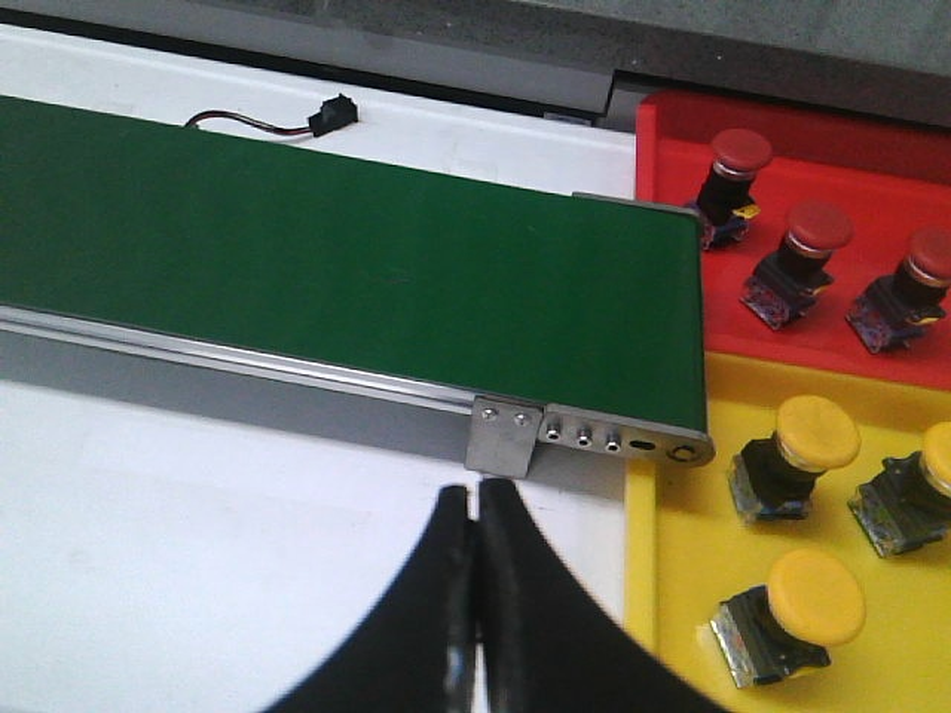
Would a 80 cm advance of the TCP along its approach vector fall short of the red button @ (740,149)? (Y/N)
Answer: N.
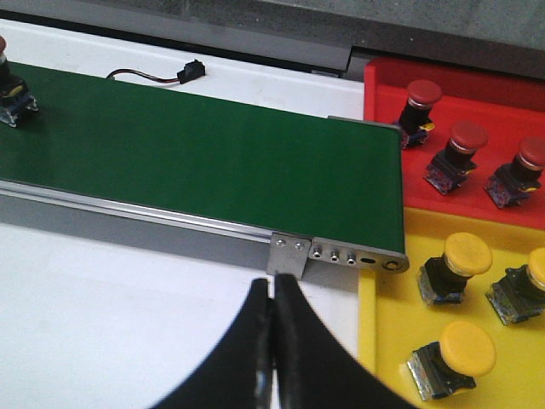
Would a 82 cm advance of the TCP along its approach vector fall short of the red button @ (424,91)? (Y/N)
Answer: N.
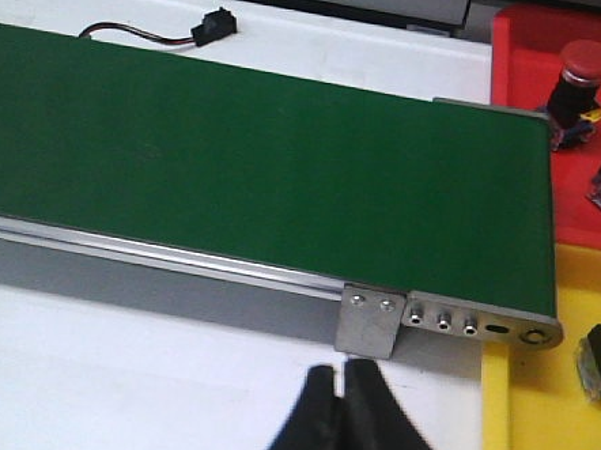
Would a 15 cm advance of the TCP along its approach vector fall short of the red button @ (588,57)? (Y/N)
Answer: Y.
